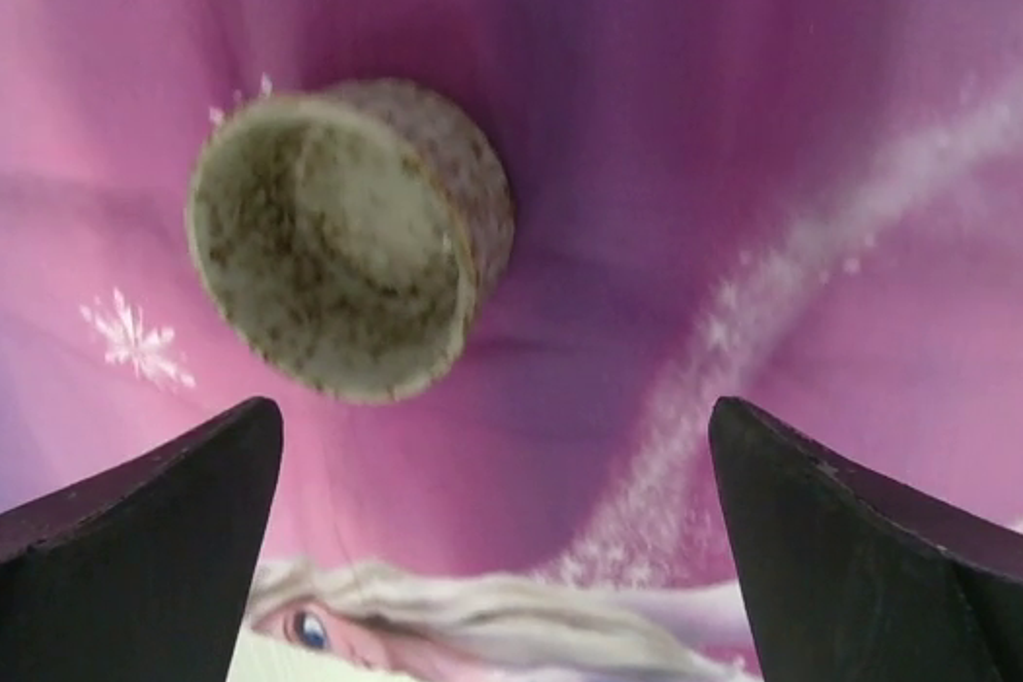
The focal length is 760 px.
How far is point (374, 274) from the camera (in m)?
0.204
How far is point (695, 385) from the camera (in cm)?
19.5
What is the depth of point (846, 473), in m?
0.104
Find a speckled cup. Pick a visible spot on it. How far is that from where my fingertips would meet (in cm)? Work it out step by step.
Where the fingertips would meet: pixel (494, 409), depth ≈ 14.9 cm
Speckled cup: pixel (351, 206), depth ≈ 19.7 cm
Ahead = object depth - fingertip depth = 19.7 - 14.9 = 4.8 cm
Right of the fingertips ≈ -3.8 cm
Down from the fingertips ≈ -4.6 cm
Distance = sqrt(ahead^2 + right^2 + down^2) = sqrt(4.8^2 + (-3.8)^2 + (-4.6)^2) = 7.7 cm
